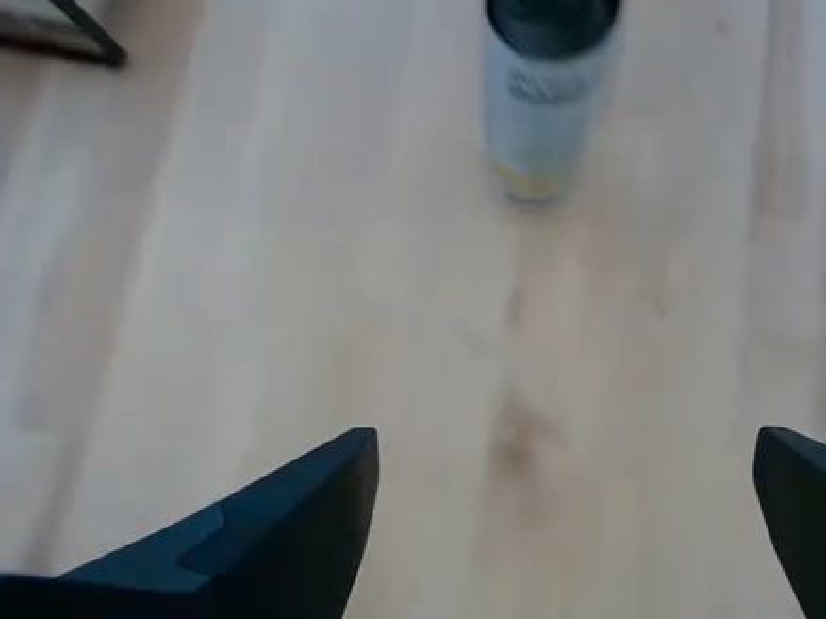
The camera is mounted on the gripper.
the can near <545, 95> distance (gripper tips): 19.2 centimeters
